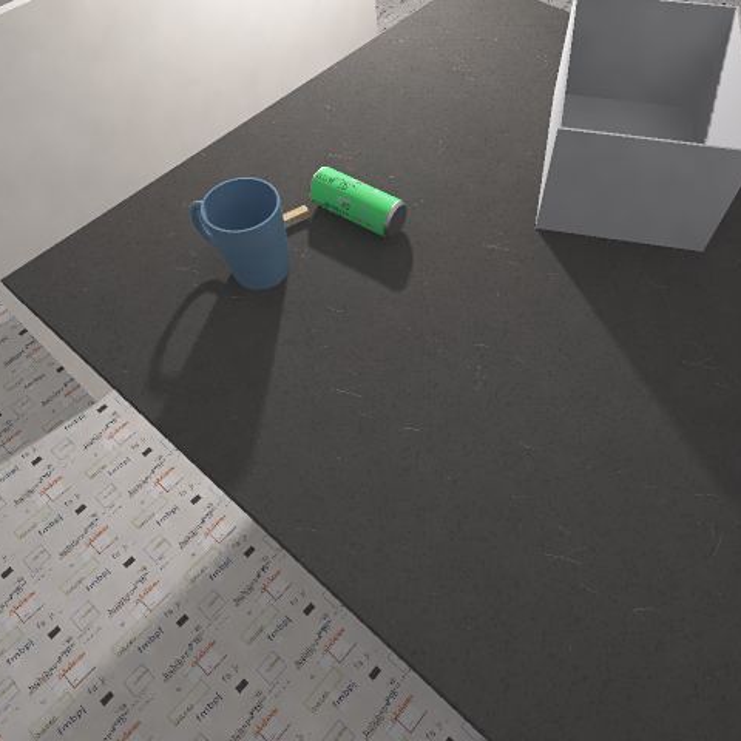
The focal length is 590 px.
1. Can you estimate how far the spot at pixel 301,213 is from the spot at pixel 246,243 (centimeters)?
16.0
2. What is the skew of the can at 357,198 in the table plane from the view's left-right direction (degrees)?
36
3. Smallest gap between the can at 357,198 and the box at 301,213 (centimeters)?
1.2
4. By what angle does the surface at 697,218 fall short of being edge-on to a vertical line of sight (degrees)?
0
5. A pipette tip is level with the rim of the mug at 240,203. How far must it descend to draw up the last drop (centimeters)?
10.7
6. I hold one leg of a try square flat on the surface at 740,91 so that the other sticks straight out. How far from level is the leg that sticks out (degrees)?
1
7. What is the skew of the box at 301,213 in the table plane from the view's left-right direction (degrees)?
31
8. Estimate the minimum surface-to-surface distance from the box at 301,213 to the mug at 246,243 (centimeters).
2.8
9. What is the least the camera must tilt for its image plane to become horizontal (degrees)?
32
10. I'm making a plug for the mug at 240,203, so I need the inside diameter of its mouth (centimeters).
8.7
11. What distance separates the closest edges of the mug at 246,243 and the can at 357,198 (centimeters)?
8.1
